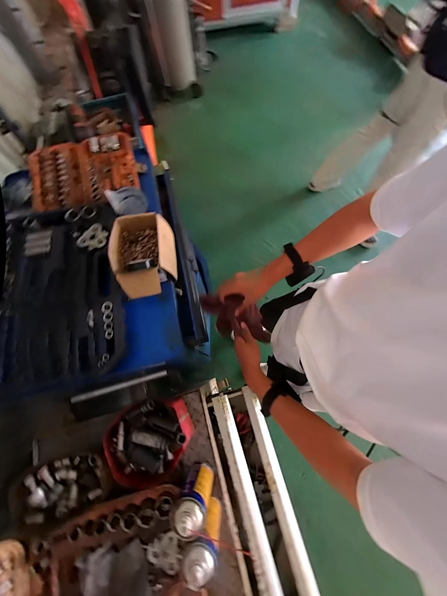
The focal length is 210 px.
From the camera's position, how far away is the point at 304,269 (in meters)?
0.504

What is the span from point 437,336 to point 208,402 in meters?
0.617

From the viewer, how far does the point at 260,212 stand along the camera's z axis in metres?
1.984

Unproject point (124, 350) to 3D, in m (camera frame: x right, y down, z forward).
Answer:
(-0.224, 0.120, 0.481)

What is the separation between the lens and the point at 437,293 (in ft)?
0.683

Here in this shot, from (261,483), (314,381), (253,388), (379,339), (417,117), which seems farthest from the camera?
(417,117)

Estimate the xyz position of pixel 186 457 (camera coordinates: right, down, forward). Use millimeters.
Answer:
(-99, 431, 573)

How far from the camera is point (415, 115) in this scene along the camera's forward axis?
102.0cm

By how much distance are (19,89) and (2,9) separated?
299mm

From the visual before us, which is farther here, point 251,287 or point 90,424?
point 90,424

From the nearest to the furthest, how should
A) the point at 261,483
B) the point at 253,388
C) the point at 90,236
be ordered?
1. the point at 253,388
2. the point at 90,236
3. the point at 261,483

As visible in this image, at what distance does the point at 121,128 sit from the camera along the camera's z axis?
47.57 inches

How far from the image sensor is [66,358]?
1.576 ft

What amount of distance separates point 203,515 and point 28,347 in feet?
1.697

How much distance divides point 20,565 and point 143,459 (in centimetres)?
33.4

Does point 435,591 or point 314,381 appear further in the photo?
point 314,381

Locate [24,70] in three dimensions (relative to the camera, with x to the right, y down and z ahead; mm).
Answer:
(-1133, -1293, 1208)

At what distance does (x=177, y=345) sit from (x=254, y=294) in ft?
0.749

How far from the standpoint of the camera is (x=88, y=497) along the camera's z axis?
0.508m

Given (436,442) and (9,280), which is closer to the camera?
(436,442)

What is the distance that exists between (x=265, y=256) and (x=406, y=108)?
1.053 meters

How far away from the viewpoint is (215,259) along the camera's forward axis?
1640mm

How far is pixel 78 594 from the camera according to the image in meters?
0.469
